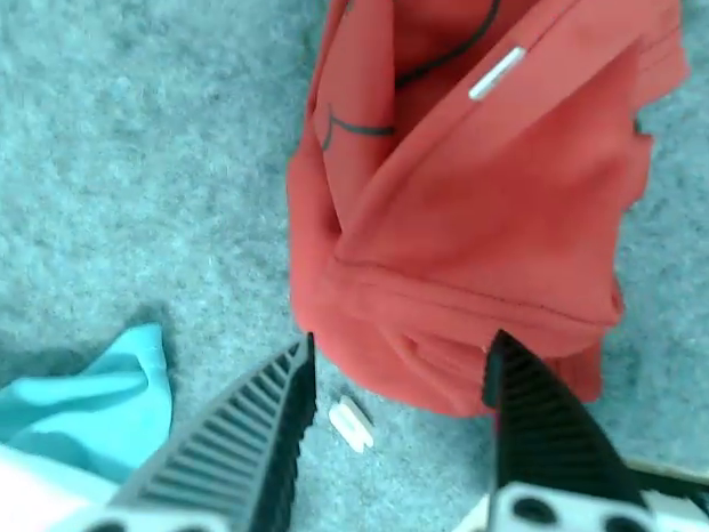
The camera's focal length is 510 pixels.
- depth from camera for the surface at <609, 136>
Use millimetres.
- 161 millimetres
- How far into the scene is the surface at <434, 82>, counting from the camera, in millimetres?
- 175 millimetres
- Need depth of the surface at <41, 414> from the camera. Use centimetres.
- 22 centimetres
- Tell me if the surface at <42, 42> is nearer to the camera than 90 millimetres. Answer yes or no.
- no
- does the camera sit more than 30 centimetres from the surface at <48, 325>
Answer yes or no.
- no
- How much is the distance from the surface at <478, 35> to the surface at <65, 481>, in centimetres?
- 23 centimetres
